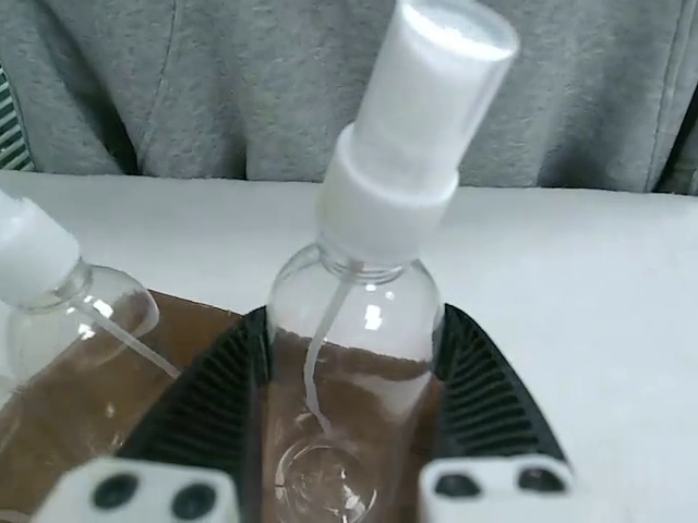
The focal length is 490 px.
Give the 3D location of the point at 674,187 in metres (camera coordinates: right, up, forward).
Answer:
(0.209, 0.049, 0.328)

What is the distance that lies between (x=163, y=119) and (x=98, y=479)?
306 millimetres

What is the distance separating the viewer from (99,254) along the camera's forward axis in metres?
0.306

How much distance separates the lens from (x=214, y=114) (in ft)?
1.063

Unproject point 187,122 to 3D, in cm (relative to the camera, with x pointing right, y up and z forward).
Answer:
(-11.7, 9.4, 33.2)

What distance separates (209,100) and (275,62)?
58mm

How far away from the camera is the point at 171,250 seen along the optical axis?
30.9 centimetres

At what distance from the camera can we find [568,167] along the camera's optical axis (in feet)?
1.102

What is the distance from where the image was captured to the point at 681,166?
12.43 inches

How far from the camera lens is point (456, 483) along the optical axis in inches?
2.94

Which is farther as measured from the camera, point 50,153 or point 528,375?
point 50,153

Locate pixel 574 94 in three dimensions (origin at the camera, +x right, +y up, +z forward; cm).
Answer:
(12.4, 9.7, 28.6)

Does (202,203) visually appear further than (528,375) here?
Yes

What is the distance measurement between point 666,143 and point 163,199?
0.332 metres

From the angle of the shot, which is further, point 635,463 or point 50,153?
point 50,153

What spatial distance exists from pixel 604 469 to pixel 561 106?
0.201 metres

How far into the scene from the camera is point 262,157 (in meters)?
0.339

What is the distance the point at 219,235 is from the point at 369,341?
224mm

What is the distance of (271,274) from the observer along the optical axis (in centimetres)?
28.9

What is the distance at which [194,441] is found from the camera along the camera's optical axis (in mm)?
86

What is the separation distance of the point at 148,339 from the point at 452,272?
0.178 metres
